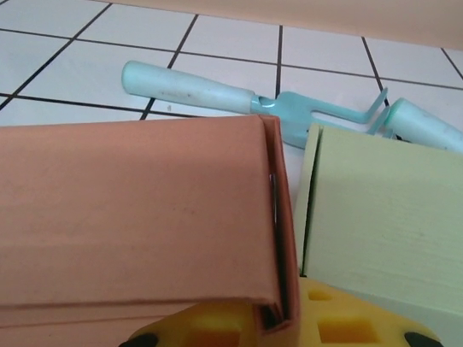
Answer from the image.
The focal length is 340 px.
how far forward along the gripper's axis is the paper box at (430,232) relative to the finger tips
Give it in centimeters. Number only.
6
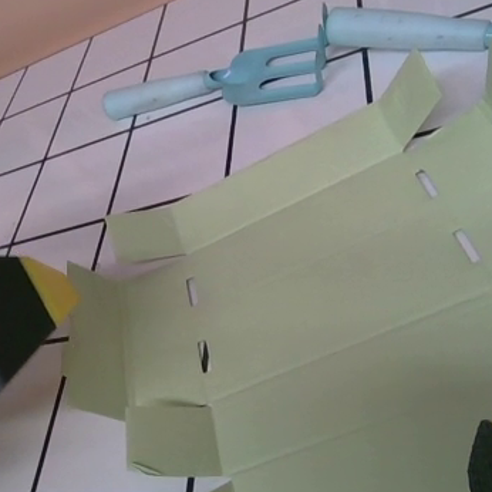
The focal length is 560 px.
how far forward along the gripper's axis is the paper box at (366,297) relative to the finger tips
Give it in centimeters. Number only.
17
